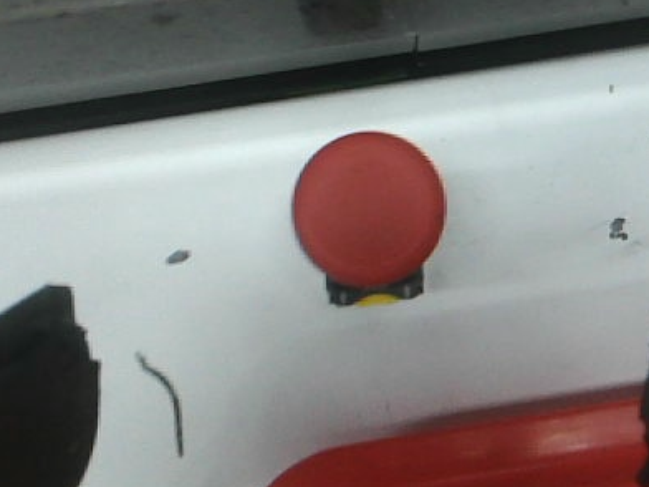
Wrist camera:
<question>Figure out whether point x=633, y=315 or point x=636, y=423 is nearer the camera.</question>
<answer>point x=636, y=423</answer>
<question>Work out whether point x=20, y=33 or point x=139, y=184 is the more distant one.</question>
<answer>point x=139, y=184</answer>
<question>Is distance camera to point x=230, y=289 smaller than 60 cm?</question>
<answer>yes</answer>
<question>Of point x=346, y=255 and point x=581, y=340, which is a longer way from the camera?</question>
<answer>point x=581, y=340</answer>
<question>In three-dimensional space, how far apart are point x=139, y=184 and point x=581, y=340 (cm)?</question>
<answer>about 15.7 cm</answer>
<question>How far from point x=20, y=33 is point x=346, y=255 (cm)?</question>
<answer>about 9.7 cm</answer>
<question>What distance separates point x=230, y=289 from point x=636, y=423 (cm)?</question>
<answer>about 13.1 cm</answer>
